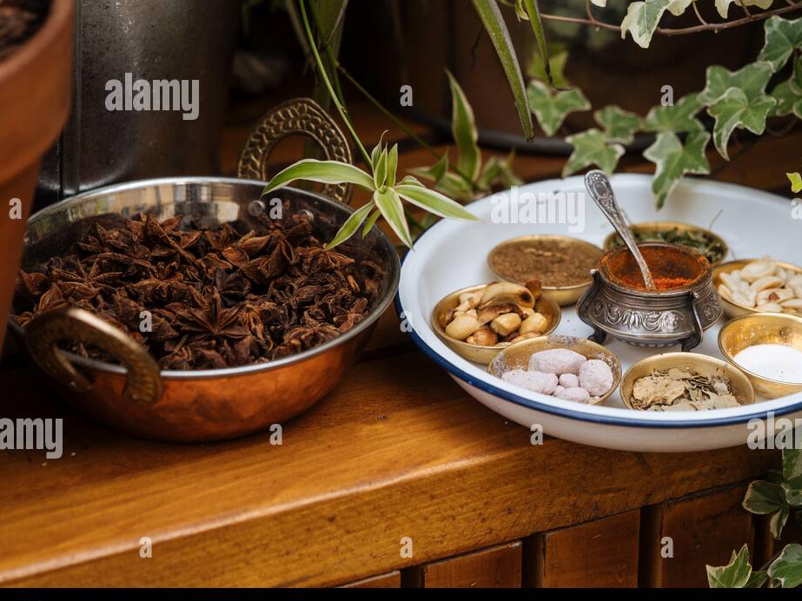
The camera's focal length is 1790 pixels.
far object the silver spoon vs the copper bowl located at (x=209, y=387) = The silver spoon
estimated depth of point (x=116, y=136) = 1011 mm
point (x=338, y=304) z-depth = 927 mm
